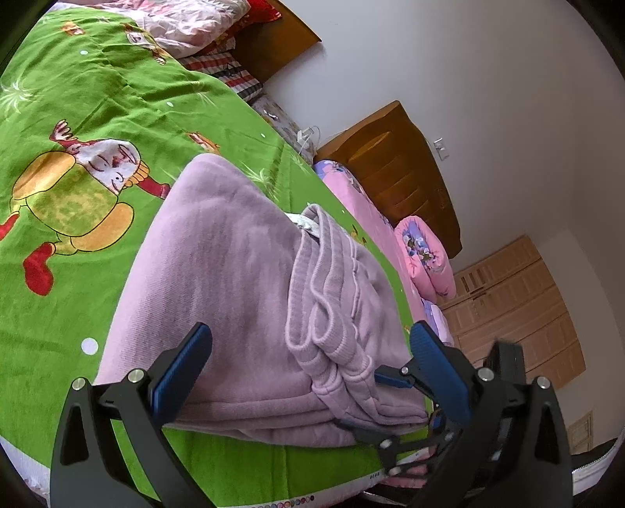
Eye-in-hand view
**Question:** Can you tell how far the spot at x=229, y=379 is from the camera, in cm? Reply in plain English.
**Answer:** From the lens, the spot at x=229, y=379 is about 11.4 cm away.

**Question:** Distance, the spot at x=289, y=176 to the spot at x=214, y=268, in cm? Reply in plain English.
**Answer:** The real-world distance between the spot at x=289, y=176 and the spot at x=214, y=268 is approximately 29.1 cm.

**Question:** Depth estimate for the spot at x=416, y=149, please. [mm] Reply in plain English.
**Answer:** The z-distance from the camera to the spot at x=416, y=149 is 1458 mm.

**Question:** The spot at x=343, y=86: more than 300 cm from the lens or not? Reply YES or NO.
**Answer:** NO.

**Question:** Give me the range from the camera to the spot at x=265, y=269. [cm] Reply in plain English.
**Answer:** Relative to the camera, the spot at x=265, y=269 sits at a depth of 18.1 cm.

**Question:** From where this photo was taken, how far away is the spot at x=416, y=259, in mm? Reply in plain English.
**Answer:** The depth of the spot at x=416, y=259 is 1563 mm.

